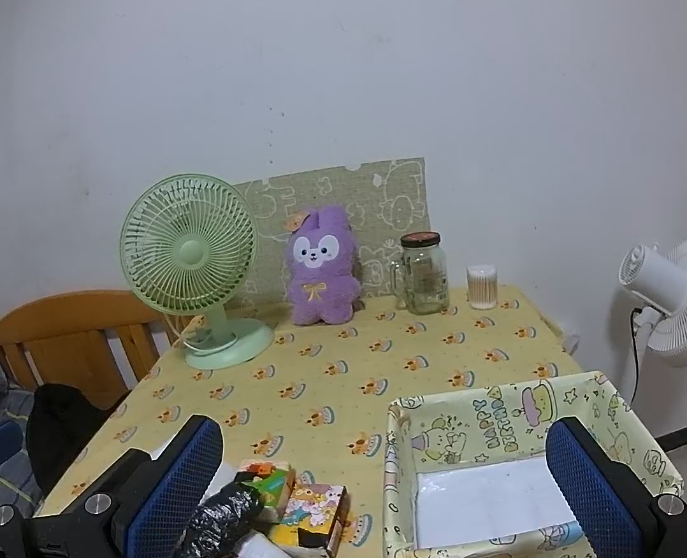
Pixel (348, 296) sits 71.6 centimeters from the camera.
The real-world distance between the empty yellow patterned box located at (520, 481) and the white floor fan located at (680, 303) is approximately 58.4 centimeters.
Measured from the camera, the white floor fan located at (680, 303) is 55.8 centimeters away.
The depth of the empty yellow patterned box located at (520, 481) is 29.0 centimeters.
